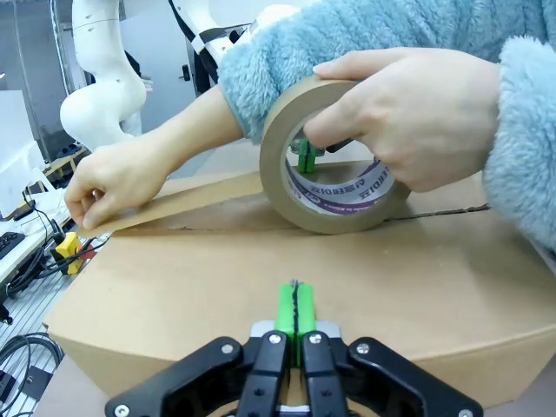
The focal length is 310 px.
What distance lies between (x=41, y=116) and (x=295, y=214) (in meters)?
3.382

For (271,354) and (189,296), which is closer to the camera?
(271,354)

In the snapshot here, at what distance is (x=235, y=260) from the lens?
0.213 metres

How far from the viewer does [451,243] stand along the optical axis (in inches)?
7.59

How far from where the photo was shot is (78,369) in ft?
0.808

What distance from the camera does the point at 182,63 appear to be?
344.1 cm

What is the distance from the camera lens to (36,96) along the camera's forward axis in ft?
7.392

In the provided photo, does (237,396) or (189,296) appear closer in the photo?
(237,396)

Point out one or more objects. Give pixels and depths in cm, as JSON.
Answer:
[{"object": "box", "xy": [217, 287], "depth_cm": 19.1}, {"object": "roll", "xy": [287, 187], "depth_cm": 21.1}]

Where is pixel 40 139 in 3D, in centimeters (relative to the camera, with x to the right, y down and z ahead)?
(-238.9, -77.0, 239.2)

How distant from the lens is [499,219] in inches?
8.07

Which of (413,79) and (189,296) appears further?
(189,296)

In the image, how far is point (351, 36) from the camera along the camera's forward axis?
210mm

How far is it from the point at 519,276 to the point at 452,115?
112mm

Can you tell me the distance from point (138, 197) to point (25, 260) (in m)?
0.709

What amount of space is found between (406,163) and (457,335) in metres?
0.097

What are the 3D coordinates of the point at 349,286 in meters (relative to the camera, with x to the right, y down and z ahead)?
(0.042, 0.041, 0.176)

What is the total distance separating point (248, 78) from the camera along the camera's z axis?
0.723 ft
